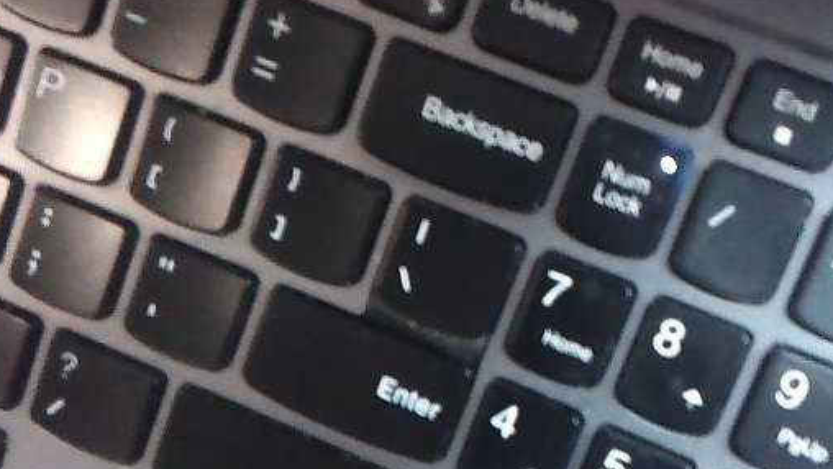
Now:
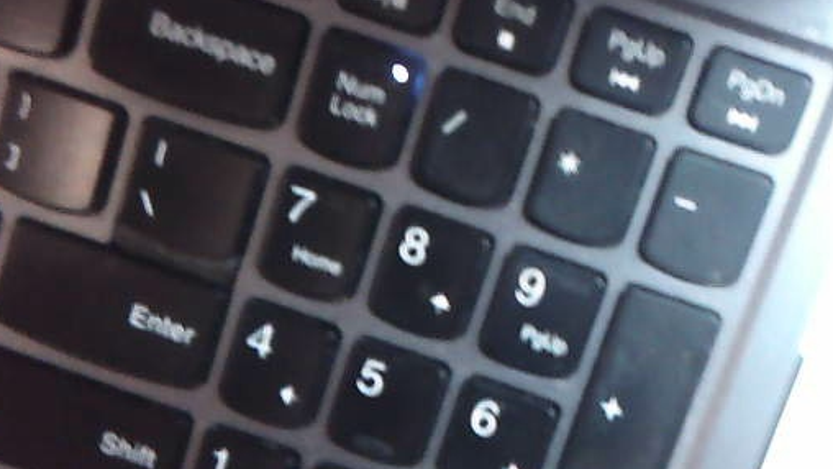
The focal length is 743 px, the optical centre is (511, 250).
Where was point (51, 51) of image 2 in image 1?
[323, 128]
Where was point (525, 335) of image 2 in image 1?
[782, 438]
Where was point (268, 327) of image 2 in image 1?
[513, 408]
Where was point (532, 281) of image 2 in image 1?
[794, 383]
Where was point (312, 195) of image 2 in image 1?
[568, 281]
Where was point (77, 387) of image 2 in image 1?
[320, 454]
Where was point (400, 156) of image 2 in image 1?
[661, 247]
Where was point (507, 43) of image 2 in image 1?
[783, 138]
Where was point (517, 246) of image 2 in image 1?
[777, 345]
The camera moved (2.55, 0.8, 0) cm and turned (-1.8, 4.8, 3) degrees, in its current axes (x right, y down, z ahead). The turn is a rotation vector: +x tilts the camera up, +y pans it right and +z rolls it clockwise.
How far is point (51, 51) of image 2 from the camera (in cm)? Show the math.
Match in image 1: (323, 128)
Lens distortion: small
With the camera's turn undone = (323, 128) rotated by (1.8, -4.8, -3) degrees = (247, 112)
Parallax in x = 247 - 51 = 196 px
Pixels from centre = 247 - 511 = -264 px
Depth = (focal length * move right - pixels from centre * move ahead) / parallax = (743 * 2.55 - (-264) * 0) / 196 = (1894.65 - 0) / 196 = 1894.65 / 196 = 9.7 cm
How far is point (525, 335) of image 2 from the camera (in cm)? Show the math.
Match in image 1: (782, 438)
Lens distortion: small
With the camera's turn undone = (782, 438) rotated by (1.8, -4.8, -3) degrees = (720, 396)
Parallax in x = 720 - 525 = 195 px
Pixels from centre = 720 - 511 = 209 px
Depth = (focal length * move right - pixels from centre * move ahead) / parallax = (743 * 2.55 - 209 * 0) / 195 = (1894.65 - 0) / 195 = 1894.65 / 195 = 9.7 cm
